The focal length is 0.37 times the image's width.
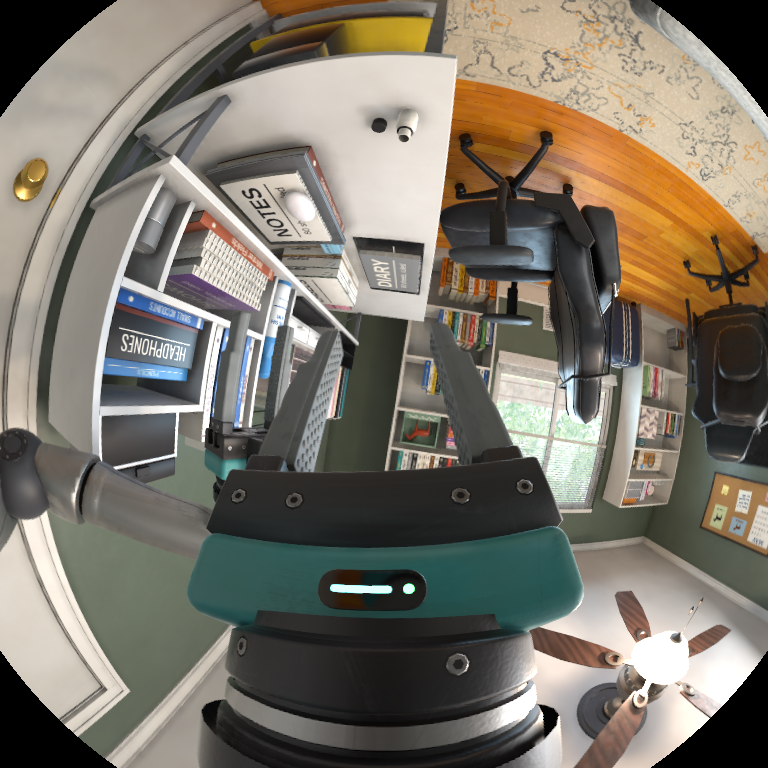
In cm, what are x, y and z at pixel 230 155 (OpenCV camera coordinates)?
(-30.5, -45.5, 37.0)

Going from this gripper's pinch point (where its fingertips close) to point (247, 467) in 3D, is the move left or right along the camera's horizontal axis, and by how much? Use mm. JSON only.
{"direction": "left", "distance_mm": 42}

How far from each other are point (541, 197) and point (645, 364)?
2.122 meters

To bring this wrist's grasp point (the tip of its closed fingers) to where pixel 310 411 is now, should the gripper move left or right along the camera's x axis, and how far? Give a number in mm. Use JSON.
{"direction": "left", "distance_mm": 28}

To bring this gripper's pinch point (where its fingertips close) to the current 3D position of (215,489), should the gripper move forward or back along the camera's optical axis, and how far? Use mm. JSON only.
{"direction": "forward", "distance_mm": 77}

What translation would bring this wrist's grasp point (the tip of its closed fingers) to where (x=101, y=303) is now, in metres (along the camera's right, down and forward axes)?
(-0.341, -0.070, 0.040)

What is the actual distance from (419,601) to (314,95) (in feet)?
1.708

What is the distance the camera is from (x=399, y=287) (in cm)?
99.7

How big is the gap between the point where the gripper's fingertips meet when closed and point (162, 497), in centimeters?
25.7

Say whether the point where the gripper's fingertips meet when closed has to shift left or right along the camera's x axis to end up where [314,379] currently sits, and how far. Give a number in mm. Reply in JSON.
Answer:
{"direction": "left", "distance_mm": 31}

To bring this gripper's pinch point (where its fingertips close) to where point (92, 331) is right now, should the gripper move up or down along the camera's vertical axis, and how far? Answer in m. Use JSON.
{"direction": "up", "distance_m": 0.037}

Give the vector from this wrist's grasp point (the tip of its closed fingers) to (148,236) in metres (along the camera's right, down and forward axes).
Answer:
(-0.316, -0.170, 0.080)

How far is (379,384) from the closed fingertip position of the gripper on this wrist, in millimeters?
2055

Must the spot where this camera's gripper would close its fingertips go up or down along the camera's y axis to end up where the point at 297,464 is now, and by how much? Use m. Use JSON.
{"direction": "down", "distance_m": 0.052}

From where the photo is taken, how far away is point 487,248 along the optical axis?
2.286ft

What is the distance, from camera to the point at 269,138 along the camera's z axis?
0.339 m

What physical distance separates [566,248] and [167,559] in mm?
1541

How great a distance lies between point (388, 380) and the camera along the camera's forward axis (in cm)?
221.6

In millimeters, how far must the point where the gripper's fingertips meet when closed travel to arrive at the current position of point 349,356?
1302

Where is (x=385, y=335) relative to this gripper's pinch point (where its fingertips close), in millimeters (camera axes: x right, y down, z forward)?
(11, -362, 2069)
